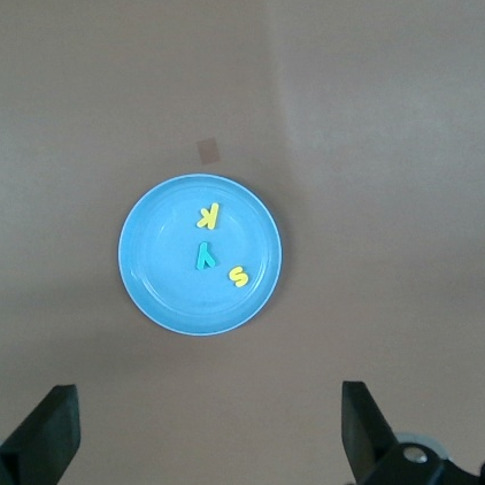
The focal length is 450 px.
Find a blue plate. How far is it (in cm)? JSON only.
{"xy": [158, 270], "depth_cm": 56.1}
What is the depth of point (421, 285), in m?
0.57
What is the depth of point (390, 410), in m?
0.58
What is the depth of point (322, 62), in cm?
55.1
